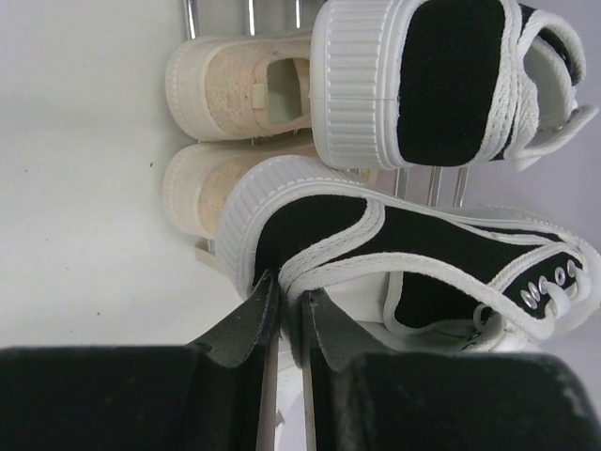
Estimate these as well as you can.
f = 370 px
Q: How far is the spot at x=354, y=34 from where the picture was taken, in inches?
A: Roughly 5.1 in.
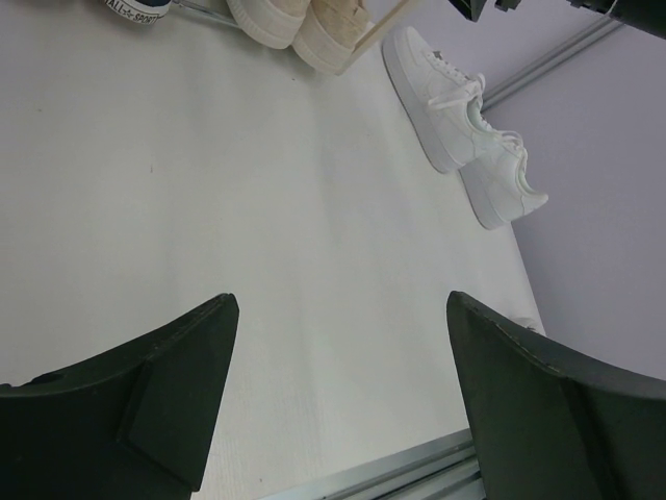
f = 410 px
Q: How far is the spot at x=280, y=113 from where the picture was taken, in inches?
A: Roughly 19.1 in.
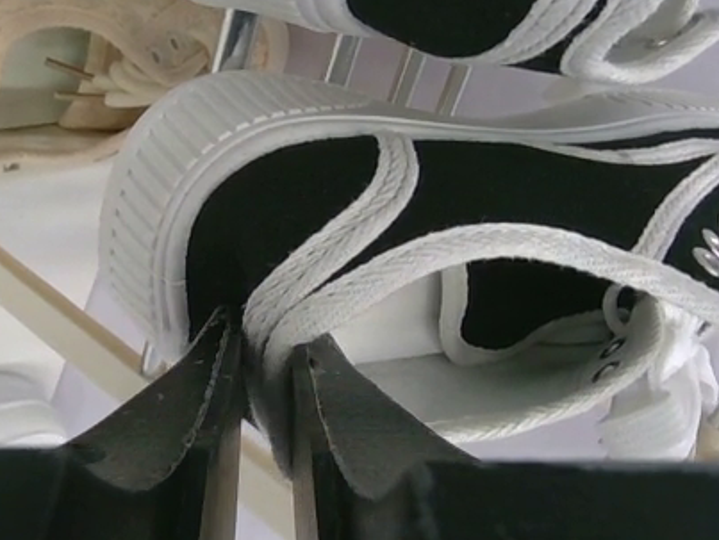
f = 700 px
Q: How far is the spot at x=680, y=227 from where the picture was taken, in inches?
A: Roughly 5.9 in.
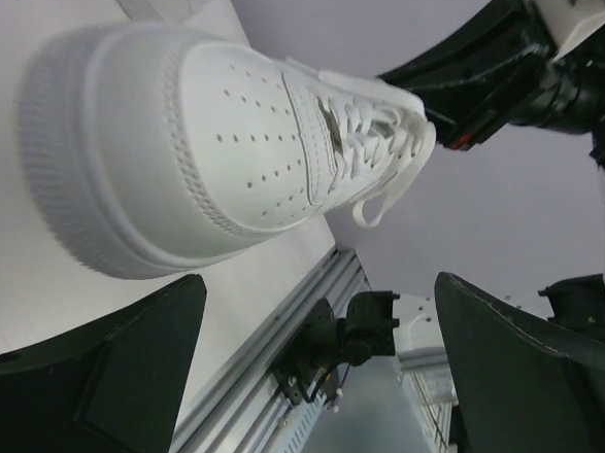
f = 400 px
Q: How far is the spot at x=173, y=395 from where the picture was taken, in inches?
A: Roughly 4.7 in.
